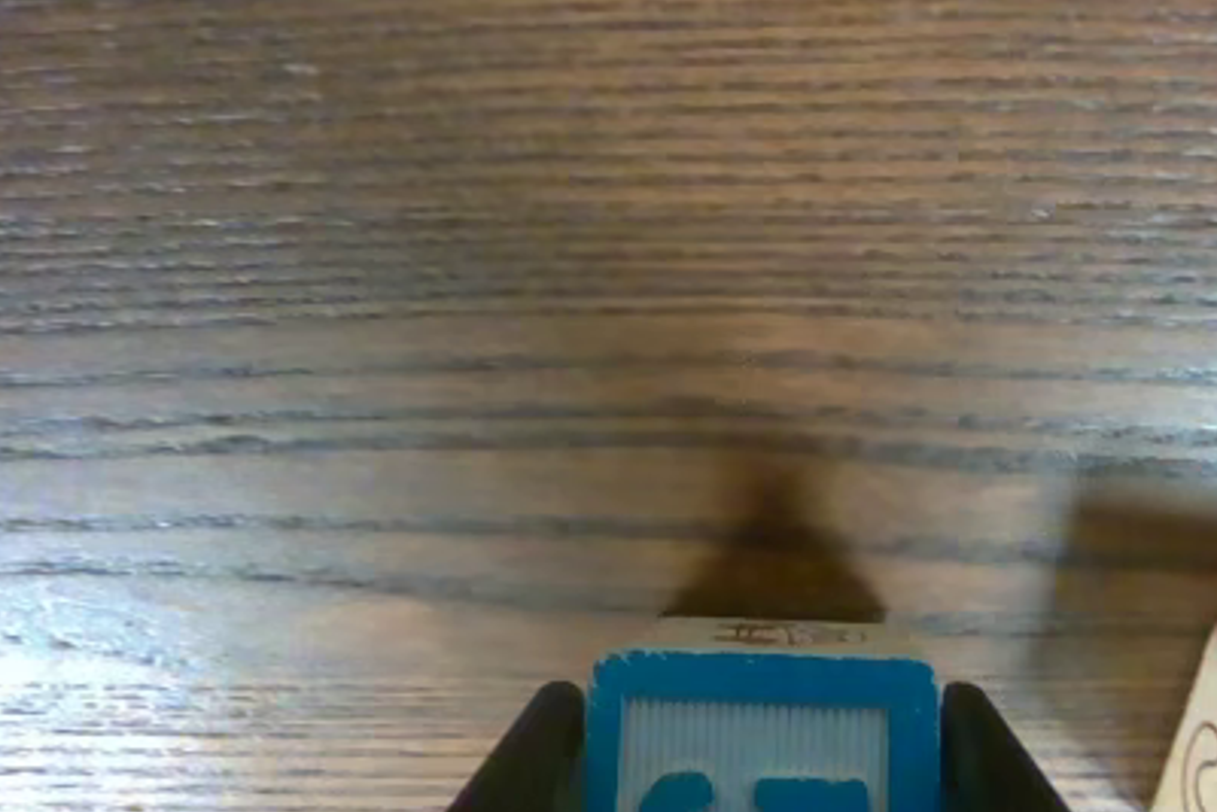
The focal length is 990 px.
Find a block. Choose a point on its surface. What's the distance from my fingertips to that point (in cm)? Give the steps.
Where the fingertips would meet: pixel (752, 739), depth: about 9.5 cm
Block: pixel (759, 764), depth: about 8.3 cm
Forward = object depth - fingertip depth = 8.3 - 9.5 = -1.2 cm
Right of the fingertips: about 0.1 cm
Down from the fingertips: about -0.2 cm
Distance = sqrt(forward^2 + right^2 + down^2) = sqrt((-1.2)^2 + 0.1^2 + (-0.2)^2) = 1.2 cm
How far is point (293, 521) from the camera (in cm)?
11.1
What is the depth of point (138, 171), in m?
0.10
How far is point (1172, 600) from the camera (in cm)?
11.4
